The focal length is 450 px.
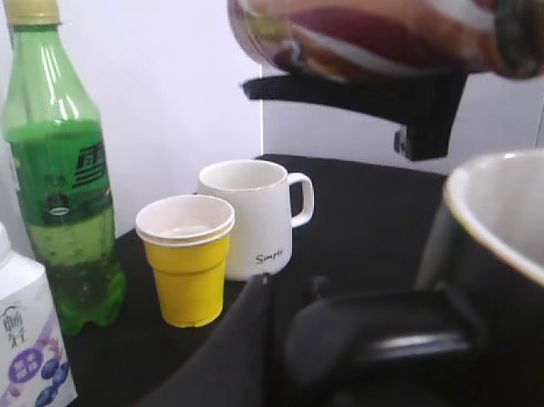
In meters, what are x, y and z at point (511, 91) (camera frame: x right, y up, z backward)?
(0.321, 0.150, -0.600)

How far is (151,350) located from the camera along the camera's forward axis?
0.328 m

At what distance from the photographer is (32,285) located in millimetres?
249

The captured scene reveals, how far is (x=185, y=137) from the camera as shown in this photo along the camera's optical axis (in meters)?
0.578

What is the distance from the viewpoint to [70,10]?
399 millimetres

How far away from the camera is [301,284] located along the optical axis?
400 mm

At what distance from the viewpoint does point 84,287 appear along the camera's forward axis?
333mm

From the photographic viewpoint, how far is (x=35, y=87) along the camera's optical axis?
0.941 ft

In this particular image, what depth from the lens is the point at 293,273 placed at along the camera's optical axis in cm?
41.7

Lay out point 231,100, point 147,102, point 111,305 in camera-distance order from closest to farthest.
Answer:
point 111,305 → point 147,102 → point 231,100

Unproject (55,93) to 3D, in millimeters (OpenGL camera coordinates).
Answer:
(-139, 71, -291)

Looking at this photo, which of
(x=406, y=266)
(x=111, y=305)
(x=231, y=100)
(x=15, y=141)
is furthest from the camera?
(x=231, y=100)

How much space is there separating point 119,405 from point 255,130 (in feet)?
1.747

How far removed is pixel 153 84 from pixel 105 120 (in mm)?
80

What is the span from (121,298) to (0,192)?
0.426 ft

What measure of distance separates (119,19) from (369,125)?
0.396m

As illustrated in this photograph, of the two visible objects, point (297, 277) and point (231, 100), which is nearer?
point (297, 277)

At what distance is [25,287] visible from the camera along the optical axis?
0.246 m

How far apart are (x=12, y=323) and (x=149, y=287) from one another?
0.530 feet

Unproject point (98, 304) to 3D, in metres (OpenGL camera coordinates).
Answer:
(-0.130, -0.075, -0.343)

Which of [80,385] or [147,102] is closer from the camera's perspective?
[80,385]

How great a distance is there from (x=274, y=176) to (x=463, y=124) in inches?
14.00
